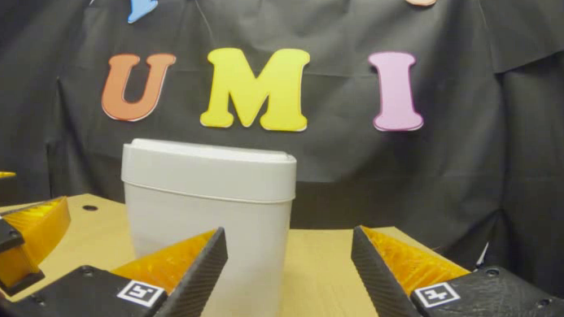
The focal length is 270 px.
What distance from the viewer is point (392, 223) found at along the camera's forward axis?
0.77 meters

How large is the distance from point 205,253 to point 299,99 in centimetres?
71.2

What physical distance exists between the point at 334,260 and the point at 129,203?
480 millimetres

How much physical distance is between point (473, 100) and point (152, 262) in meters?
0.95

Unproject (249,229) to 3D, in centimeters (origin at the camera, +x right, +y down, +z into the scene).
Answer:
(-3.1, 7.8, 24.1)

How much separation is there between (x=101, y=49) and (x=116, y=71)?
17.7 cm

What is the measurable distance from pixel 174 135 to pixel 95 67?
1.730 feet

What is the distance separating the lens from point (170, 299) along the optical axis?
7.9 cm

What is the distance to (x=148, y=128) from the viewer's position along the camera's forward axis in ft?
2.66

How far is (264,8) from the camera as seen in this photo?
780 millimetres

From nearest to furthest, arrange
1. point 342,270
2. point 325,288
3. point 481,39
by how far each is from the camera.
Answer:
point 325,288 → point 342,270 → point 481,39

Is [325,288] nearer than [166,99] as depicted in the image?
Yes

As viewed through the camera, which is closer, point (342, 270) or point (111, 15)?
point (342, 270)

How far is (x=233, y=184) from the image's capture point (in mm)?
232

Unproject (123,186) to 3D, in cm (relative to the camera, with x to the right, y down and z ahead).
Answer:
(-59.1, 14.3, 84.4)

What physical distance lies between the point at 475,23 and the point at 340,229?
97.6 cm

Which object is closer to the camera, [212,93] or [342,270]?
[342,270]

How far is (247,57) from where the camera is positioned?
30.80 inches

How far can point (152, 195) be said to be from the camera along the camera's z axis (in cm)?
23.2

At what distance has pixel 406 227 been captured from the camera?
76.6cm

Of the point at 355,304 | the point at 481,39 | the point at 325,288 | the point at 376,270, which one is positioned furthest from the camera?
the point at 481,39

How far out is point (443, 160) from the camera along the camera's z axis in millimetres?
727

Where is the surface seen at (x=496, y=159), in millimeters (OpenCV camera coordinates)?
(736, 43, 682)
